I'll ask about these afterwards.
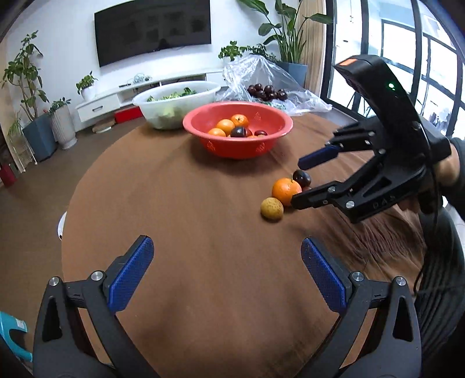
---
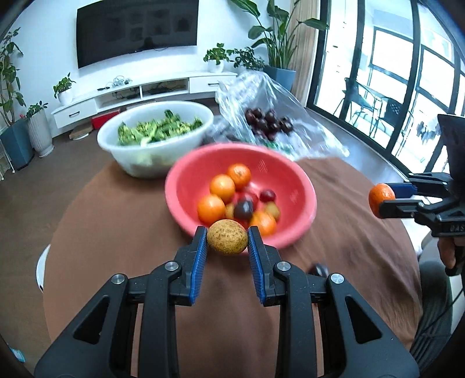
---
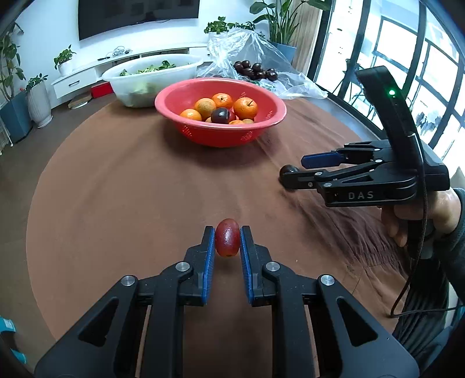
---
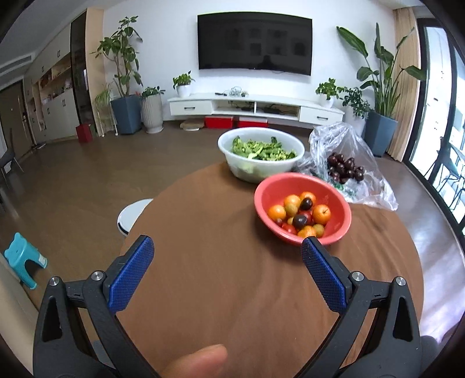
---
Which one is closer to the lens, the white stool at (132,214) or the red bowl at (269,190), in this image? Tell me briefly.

I'd say the red bowl.

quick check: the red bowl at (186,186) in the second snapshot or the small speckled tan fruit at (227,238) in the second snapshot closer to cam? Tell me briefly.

The small speckled tan fruit is nearer the lens.

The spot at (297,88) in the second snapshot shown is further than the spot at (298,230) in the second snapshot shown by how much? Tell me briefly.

That's about 194.0 cm.

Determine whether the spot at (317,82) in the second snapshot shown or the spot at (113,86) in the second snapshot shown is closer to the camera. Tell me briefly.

Closer: the spot at (113,86) in the second snapshot shown

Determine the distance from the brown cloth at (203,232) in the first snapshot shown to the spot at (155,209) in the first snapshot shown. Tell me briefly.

That's roughly 7.4 cm.

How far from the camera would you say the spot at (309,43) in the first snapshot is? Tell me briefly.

The depth is 172.3 cm.

